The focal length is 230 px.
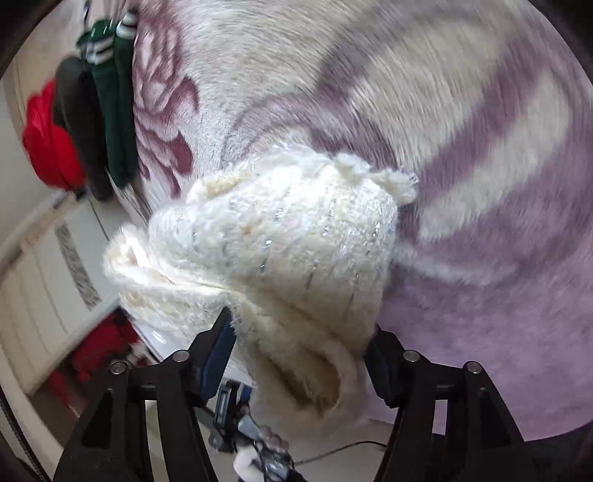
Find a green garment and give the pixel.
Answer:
[115,111]

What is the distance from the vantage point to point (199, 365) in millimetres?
73

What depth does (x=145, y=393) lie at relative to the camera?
0.060m

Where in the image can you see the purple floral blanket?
(482, 315)
